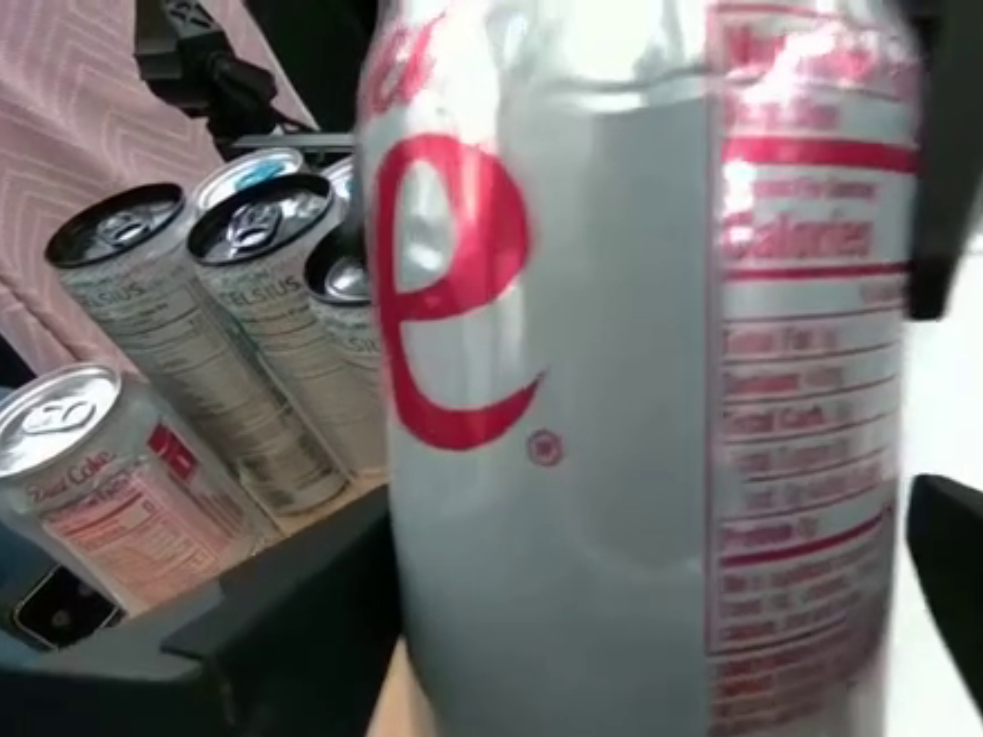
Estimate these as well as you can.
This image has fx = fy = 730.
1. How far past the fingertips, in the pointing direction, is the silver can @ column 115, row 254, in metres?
0.166 m
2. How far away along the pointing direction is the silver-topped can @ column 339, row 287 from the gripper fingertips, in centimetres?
12.0 cm
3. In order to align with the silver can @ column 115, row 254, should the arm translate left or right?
Left
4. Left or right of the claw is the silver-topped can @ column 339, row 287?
Left
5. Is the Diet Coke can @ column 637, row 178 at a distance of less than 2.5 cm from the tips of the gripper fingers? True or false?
False
